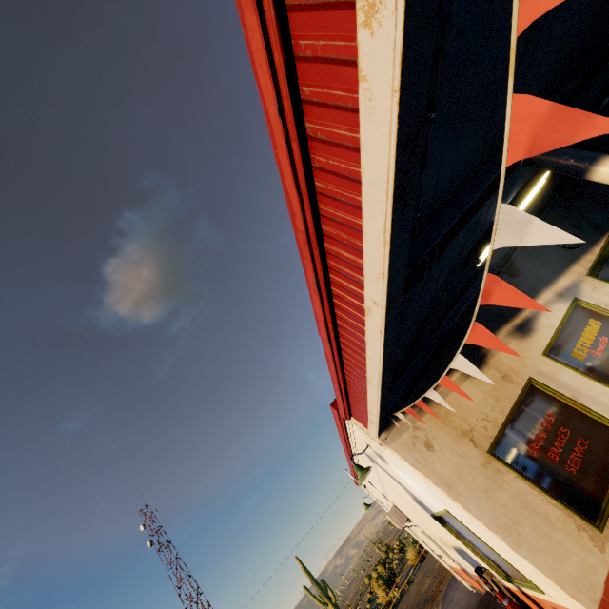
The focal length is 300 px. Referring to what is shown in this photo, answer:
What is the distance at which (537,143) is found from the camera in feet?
4.15

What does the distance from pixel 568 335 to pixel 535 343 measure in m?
0.72

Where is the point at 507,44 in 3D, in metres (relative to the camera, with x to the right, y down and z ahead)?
(1.60, -2.05, 2.40)

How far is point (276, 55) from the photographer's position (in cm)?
143

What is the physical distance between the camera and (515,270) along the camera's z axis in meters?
7.16

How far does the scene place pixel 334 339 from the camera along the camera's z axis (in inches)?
135

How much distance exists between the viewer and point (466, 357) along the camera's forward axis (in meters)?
6.12

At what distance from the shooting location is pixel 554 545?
4285mm

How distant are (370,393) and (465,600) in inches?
457

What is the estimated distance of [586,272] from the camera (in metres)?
6.80

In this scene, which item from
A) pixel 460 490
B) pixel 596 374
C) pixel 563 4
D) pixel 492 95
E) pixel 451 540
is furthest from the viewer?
pixel 451 540

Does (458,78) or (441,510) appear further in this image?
(441,510)

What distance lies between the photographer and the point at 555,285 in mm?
6742

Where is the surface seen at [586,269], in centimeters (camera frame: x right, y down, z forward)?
(634, -78, 685)

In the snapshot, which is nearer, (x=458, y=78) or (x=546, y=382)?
(x=458, y=78)

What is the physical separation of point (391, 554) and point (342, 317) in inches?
3211

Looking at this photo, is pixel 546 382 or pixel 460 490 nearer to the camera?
pixel 460 490

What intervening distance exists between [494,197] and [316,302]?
3.48 m

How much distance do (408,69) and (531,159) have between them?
11.9ft

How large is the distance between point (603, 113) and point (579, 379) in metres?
10.1

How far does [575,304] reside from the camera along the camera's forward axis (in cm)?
639

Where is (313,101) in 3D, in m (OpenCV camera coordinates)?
(0.05, -1.03, 1.55)

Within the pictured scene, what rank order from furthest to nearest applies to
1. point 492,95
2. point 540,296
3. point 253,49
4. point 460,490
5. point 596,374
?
1. point 540,296
2. point 596,374
3. point 460,490
4. point 492,95
5. point 253,49
